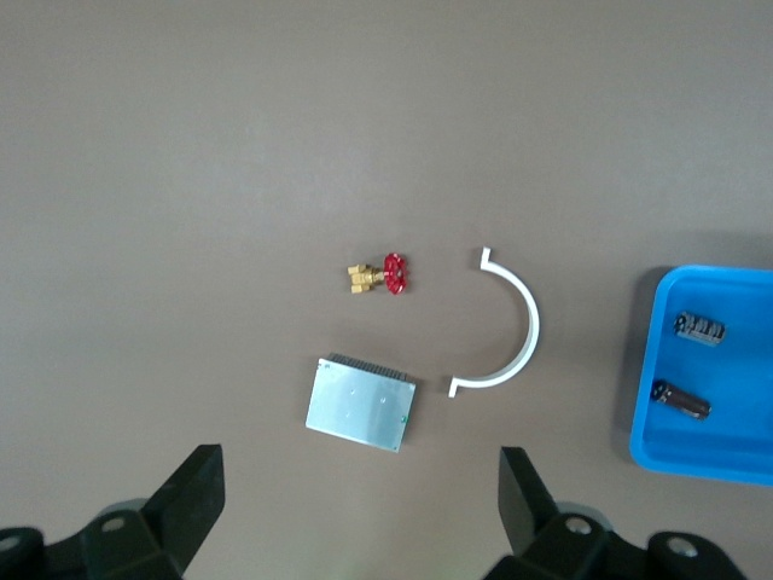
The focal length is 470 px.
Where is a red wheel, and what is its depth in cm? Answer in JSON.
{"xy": [395, 268], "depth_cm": 57.7}
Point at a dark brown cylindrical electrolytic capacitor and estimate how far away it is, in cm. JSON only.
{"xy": [664, 393], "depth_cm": 57.7}
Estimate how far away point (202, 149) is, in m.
0.62
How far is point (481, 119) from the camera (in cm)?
57.6
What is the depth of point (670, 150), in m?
0.56
